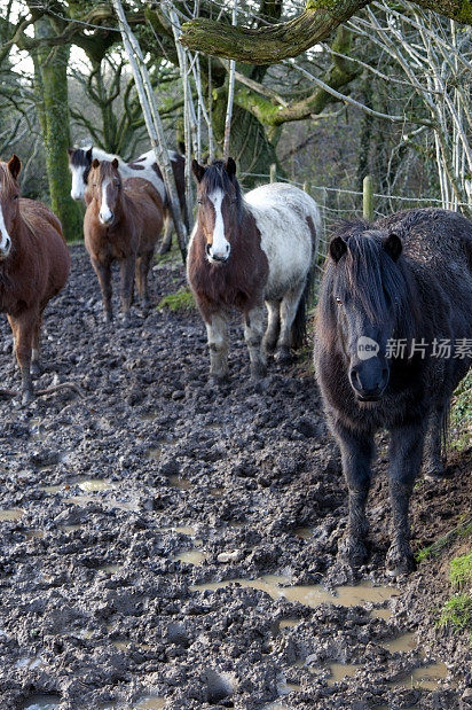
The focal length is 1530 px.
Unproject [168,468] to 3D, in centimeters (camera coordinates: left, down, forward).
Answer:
(46, 78, 1062)

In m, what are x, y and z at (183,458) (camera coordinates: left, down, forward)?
(0.37, 0.73, 10.92)

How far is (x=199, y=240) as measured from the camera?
13393 mm

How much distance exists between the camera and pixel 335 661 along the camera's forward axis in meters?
6.59

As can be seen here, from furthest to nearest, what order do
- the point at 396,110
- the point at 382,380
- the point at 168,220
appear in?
the point at 168,220 → the point at 396,110 → the point at 382,380

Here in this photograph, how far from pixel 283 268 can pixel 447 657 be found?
335 inches

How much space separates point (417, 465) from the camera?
787 cm

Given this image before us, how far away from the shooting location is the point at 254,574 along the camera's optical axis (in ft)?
26.4

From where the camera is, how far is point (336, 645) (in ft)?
22.0

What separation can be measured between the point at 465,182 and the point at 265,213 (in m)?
1.99

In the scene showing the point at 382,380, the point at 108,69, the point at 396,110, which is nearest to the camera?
the point at 382,380

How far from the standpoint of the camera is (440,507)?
29.3ft

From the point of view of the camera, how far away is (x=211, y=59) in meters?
23.0

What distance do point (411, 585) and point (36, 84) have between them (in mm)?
27232

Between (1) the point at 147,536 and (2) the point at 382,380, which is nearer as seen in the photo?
(2) the point at 382,380

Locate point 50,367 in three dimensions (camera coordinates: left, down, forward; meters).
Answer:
(1.83, 0.12, 15.15)

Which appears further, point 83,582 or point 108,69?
point 108,69

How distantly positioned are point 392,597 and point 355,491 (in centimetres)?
80

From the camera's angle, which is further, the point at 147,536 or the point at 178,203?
the point at 178,203

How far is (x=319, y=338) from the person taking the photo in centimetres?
801

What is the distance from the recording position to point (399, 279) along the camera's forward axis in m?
7.22

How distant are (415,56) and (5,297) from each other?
3908 millimetres

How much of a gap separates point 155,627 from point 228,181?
21.2 feet
